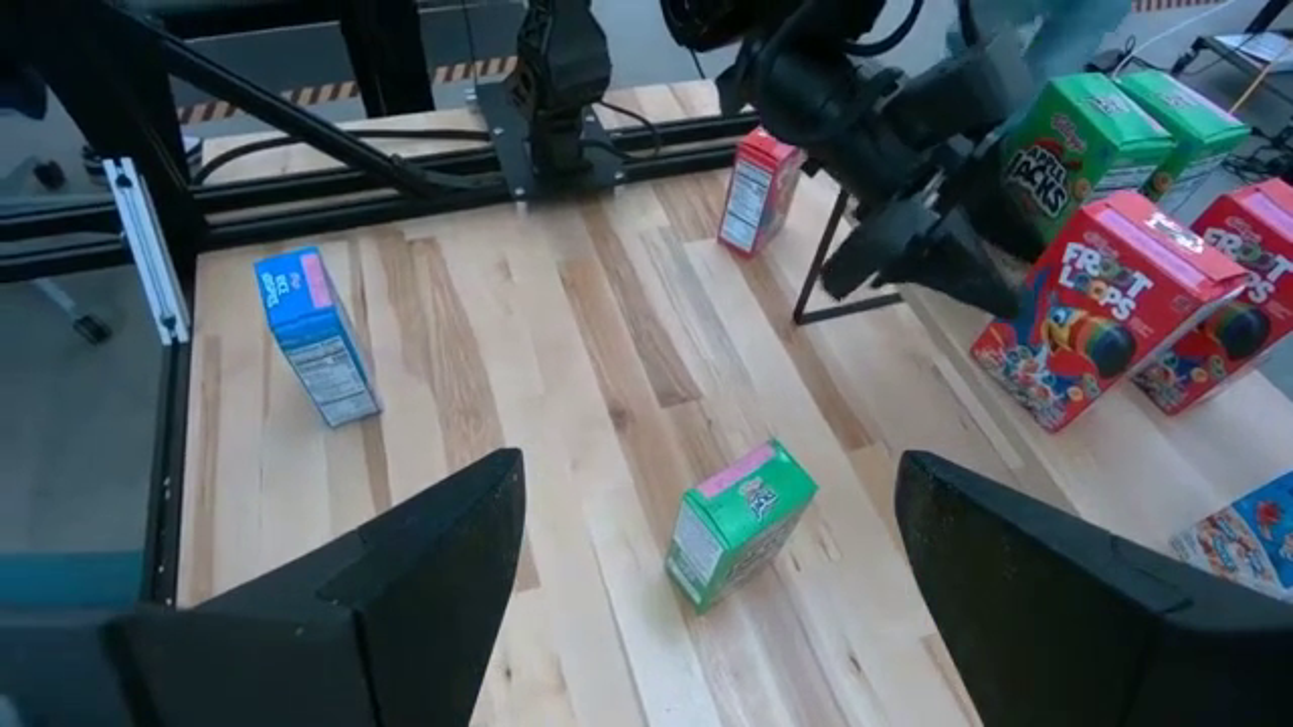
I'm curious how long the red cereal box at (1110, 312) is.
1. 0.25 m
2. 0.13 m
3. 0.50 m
2
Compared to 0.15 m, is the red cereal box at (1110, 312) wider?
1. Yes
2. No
2
